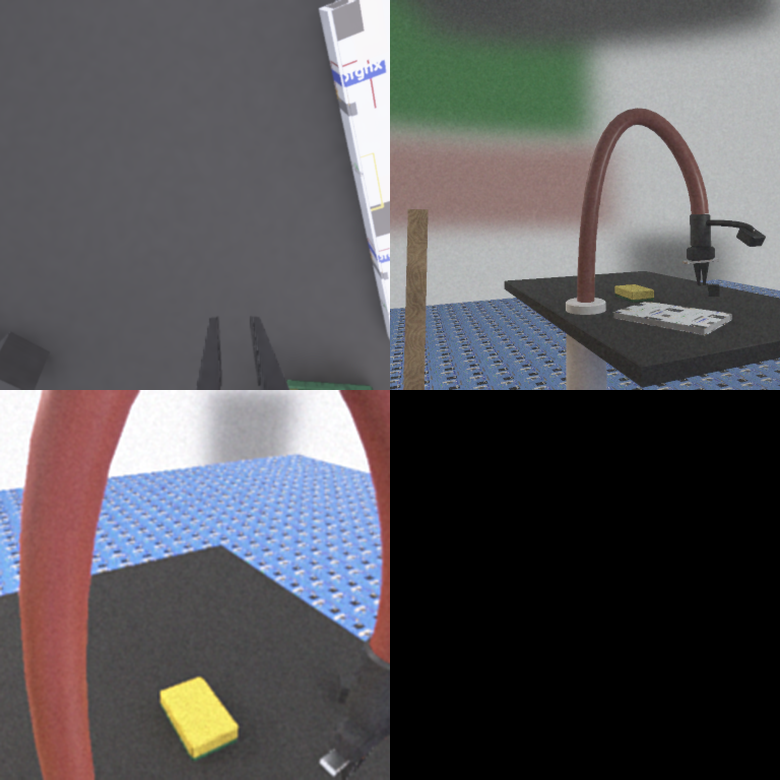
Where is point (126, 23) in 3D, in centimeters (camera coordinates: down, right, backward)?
(-6.5, -2.6, -13.9)

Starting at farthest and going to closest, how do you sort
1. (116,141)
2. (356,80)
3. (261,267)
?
(261,267) → (116,141) → (356,80)

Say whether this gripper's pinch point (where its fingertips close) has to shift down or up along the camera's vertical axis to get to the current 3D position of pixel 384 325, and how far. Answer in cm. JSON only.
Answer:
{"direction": "down", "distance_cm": 2.9}

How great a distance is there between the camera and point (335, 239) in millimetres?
189

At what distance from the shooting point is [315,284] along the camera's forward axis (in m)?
0.206

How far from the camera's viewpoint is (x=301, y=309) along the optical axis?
0.216 m

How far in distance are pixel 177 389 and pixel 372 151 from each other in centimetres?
20.9

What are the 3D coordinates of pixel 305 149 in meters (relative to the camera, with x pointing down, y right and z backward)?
(-0.020, 0.050, -0.164)

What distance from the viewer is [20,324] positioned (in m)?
0.228

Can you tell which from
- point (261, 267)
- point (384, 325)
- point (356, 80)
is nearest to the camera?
point (356, 80)

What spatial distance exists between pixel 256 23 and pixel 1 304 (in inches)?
8.10

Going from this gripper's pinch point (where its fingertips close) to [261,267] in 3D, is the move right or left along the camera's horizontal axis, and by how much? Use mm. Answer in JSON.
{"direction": "right", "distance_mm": 20}

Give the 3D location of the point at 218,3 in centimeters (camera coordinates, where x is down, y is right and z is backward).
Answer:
(-7.1, 0.9, -13.5)

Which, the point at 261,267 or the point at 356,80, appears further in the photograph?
the point at 261,267

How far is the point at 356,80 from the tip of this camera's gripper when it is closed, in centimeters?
10.4

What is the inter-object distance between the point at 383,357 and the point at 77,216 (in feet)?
0.697

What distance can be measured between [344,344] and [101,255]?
162mm

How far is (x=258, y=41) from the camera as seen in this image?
0.141 metres

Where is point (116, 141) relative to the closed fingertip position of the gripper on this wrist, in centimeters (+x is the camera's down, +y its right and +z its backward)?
(-7.5, -5.1, -1.5)

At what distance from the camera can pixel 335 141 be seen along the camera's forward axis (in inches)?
6.36

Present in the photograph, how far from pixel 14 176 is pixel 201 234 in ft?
0.309

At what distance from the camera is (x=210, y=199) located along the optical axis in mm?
178

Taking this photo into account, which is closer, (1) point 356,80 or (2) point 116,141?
(1) point 356,80

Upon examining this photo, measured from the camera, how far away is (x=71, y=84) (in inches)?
5.96

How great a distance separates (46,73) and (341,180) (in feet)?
0.452

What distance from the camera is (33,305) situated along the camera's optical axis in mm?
219

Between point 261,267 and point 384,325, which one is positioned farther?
point 384,325
